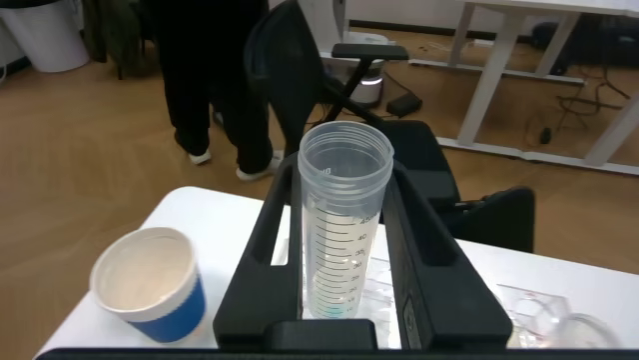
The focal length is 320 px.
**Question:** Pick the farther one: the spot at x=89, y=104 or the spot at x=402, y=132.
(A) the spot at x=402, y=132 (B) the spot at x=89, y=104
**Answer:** B

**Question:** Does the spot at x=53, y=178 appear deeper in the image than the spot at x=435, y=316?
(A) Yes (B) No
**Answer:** A

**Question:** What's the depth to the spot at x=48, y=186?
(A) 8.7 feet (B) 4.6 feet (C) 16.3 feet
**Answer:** B

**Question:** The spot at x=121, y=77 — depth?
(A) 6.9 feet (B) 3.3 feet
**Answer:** A

